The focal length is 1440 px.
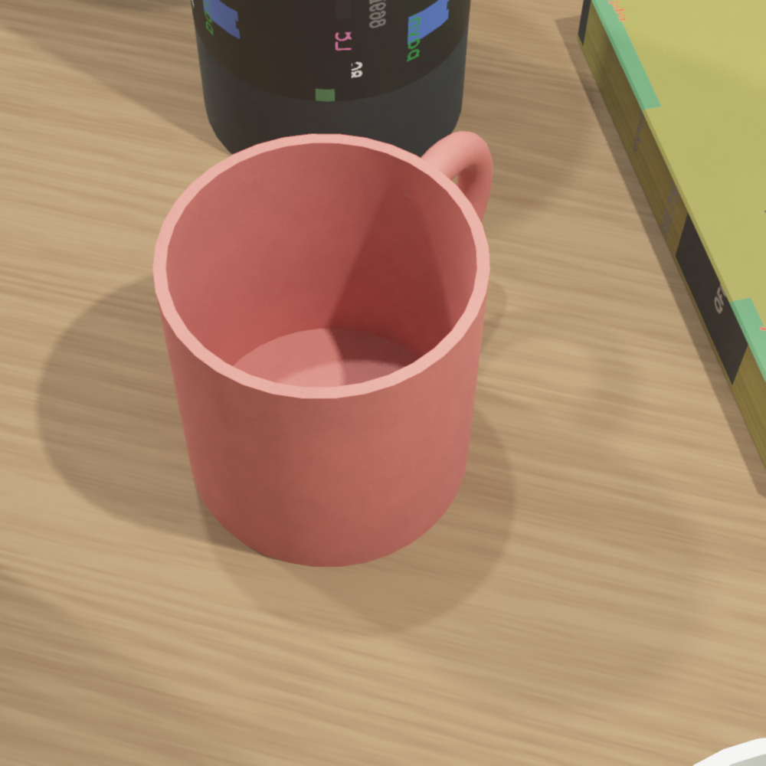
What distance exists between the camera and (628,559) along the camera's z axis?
15.49 inches

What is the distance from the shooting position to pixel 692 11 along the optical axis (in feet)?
1.568

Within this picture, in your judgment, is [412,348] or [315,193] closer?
[315,193]

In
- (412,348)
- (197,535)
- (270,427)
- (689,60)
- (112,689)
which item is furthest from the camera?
(689,60)

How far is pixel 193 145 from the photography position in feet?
1.561

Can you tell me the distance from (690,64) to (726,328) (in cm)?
9.8

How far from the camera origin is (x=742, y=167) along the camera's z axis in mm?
440

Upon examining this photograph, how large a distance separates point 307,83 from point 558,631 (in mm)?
175

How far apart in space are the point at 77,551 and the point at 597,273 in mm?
178

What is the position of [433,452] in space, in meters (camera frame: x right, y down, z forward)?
(0.013, 0.017, 0.362)

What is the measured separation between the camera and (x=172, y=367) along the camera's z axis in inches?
14.01

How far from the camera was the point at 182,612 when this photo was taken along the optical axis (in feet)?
1.258

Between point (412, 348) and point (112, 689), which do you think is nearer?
point (112, 689)

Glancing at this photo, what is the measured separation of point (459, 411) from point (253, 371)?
0.083 m

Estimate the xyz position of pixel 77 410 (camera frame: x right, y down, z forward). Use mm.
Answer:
(-89, 8, 418)

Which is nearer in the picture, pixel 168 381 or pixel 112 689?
pixel 112 689

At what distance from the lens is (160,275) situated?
1.114 feet

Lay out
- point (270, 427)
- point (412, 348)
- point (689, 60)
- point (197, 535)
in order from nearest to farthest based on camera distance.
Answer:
point (270, 427) → point (197, 535) → point (412, 348) → point (689, 60)

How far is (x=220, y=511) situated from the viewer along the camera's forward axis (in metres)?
0.390

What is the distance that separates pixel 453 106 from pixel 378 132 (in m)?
0.034

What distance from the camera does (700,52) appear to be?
18.39 inches

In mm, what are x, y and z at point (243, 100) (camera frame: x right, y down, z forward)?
(-43, -87, 445)

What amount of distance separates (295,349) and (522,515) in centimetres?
8.4
